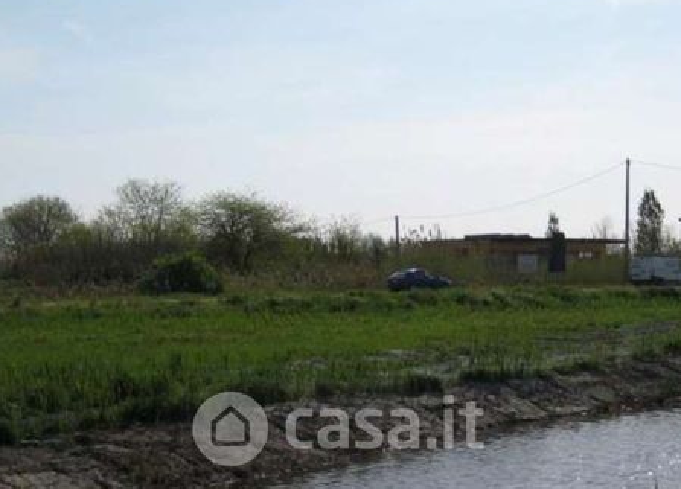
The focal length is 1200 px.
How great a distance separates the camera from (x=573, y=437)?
68.2 feet

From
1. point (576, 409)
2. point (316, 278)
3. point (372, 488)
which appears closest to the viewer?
point (372, 488)

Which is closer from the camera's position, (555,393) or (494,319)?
(555,393)

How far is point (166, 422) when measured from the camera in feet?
57.9

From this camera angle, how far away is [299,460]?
58.1 feet

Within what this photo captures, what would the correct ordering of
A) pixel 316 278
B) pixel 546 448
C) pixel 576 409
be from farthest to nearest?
pixel 316 278
pixel 576 409
pixel 546 448

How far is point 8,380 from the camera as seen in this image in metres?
18.4

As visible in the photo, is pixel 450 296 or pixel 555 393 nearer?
pixel 555 393

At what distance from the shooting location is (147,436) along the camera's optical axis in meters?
16.9

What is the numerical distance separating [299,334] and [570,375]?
24.7 ft

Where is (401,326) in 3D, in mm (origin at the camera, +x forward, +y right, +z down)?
(34854, 1772, 2393)

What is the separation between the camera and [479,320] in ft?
126

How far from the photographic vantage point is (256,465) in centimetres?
1716

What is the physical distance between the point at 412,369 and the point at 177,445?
801cm

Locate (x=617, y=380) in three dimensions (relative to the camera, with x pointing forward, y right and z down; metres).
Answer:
(27.02, 6.25, 3.06)

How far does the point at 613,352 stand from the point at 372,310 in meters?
13.7

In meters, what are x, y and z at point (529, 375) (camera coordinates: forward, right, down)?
(24.84, 3.91, 2.72)

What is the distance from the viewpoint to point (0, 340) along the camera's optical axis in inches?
1044

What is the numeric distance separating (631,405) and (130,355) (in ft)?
35.3

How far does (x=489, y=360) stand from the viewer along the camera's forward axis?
83.4ft

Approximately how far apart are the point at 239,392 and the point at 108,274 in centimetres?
5231

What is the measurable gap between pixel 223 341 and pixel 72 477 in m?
12.2

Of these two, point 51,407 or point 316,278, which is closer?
point 51,407
